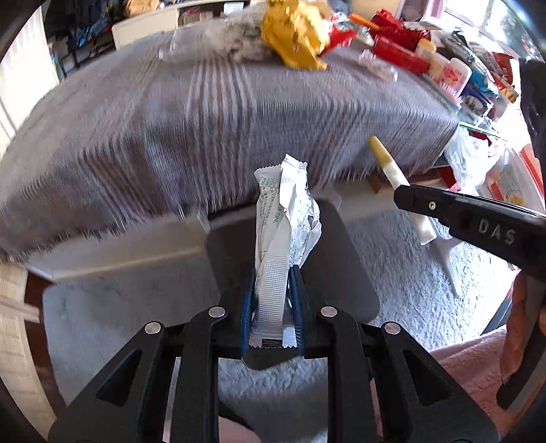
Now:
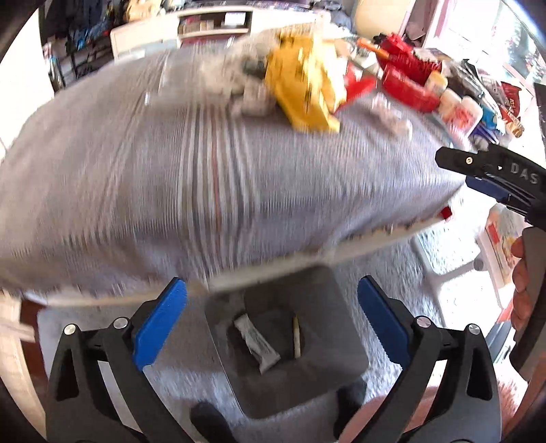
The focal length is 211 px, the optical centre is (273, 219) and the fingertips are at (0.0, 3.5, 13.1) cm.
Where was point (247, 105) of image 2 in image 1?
[246, 52]
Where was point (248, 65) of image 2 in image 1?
[247, 34]
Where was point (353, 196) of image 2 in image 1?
[340, 107]
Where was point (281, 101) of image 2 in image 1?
[274, 44]
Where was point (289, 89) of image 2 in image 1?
[280, 36]
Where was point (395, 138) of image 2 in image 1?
[381, 80]
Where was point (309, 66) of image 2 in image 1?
[295, 17]
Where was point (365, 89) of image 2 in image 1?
[348, 39]
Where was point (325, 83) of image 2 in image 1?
[310, 29]
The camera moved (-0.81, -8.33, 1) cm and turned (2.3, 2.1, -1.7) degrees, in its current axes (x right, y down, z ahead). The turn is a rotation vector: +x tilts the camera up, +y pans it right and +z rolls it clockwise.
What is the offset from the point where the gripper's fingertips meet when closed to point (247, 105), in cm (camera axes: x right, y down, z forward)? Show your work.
In image 1: (246, 52)
Lens distortion: too large to triangulate
Depth by eye: about 20.1 cm
Right of the camera: about -2.7 cm
Down from the camera: about -12.2 cm
Offset = (right, down, depth) - fingertips = (-2.7, -12.2, 20.1) - (0.0, 3.5, 13.1) = (-2.7, -15.7, 7.0) cm
Between the fingers? no
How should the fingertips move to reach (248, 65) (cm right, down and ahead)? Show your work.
In image 1: (247, 34)
Lens distortion: too large to triangulate
Depth by eye: about 20.4 cm
Right of the camera: about -3.0 cm
Down from the camera: about -18.6 cm
Offset = (right, down, depth) - fingertips = (-3.0, -18.6, 20.4) - (0.0, 3.5, 13.1) = (-3.0, -22.1, 7.3) cm
Between the fingers? no
